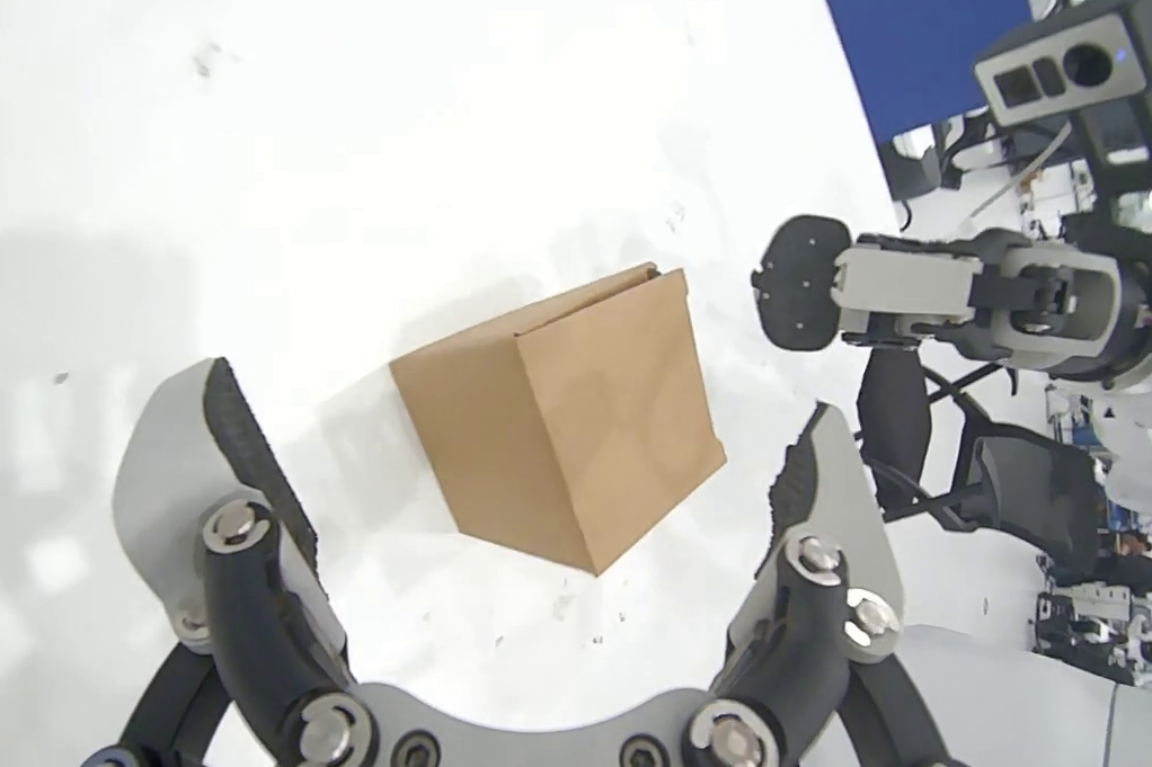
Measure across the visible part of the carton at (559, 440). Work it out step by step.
Actual span ≈ 11.3 cm
Edges: (439, 486), (704, 387)
Span in pixels = √((704 − 439)² + (486 − 387)²) = 283 px
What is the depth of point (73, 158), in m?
0.151
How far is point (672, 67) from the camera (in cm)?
35.4
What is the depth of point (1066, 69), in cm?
18.6
